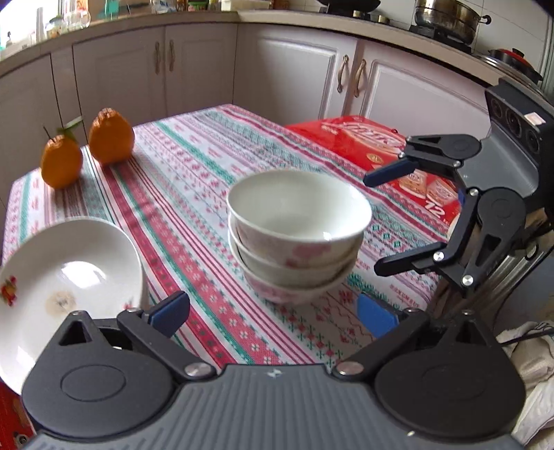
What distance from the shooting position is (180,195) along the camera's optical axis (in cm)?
31.9

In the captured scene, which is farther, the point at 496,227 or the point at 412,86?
the point at 412,86

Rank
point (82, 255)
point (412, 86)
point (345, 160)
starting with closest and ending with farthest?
point (82, 255), point (345, 160), point (412, 86)

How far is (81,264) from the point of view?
0.21 metres

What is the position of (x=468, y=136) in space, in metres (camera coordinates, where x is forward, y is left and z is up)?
(0.182, -0.184, 0.091)

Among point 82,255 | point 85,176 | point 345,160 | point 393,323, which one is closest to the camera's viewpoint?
point 393,323

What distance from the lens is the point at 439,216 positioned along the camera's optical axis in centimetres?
39.1

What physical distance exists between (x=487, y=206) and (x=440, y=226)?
0.22 meters

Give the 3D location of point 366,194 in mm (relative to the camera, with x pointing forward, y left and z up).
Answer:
(369, -137, 58)

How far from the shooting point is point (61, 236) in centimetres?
19.7

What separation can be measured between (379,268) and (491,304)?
0.61 m

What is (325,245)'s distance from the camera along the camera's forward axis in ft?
0.52

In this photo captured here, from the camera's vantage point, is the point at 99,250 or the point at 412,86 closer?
the point at 99,250

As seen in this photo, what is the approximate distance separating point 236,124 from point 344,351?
1.558 feet

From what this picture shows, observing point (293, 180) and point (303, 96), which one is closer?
point (293, 180)

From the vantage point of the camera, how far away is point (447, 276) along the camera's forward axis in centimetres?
13.6

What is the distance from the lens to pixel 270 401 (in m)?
0.04

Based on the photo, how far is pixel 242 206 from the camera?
20.9 centimetres

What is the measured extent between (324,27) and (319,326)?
0.89 m

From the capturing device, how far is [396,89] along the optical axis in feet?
2.16

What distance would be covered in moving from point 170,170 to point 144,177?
0.133 feet

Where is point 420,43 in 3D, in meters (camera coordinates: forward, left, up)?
(0.482, -0.403, 0.526)

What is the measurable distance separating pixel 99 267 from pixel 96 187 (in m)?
0.17
